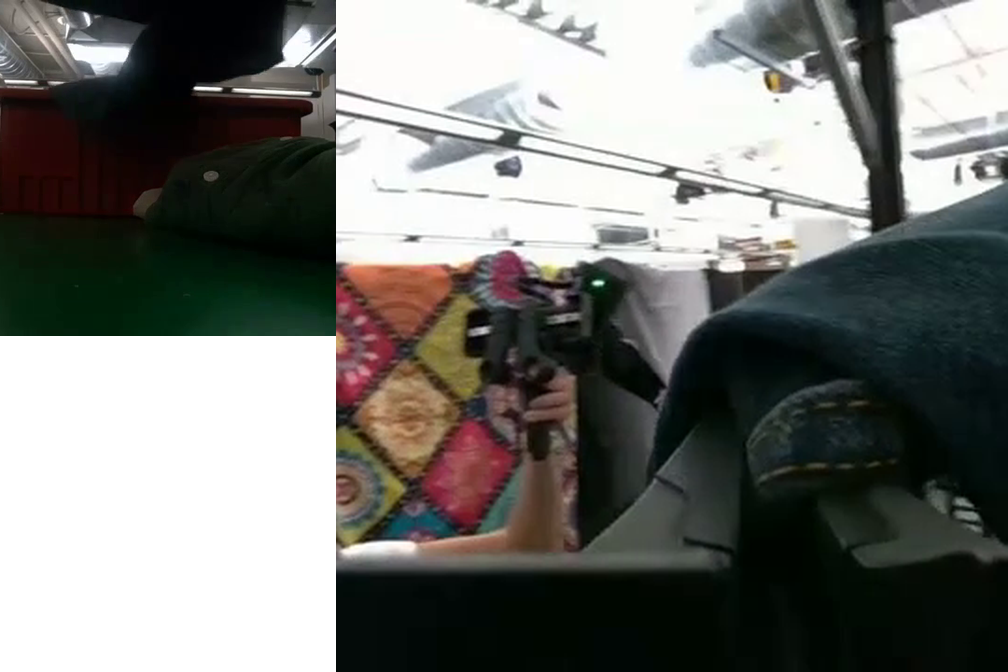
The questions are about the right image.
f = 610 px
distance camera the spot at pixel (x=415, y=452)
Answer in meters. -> Roughly 1.719 meters.
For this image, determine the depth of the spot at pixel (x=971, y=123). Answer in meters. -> Around 4.091 meters.
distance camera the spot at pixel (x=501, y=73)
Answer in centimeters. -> Approximately 291.0 centimeters.
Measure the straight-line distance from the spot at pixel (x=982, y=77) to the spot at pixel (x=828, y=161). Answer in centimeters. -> About 110.1 centimeters.
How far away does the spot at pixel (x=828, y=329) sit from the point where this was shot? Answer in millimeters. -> Close to 97 millimeters.
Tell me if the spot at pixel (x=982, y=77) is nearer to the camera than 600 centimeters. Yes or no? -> Yes
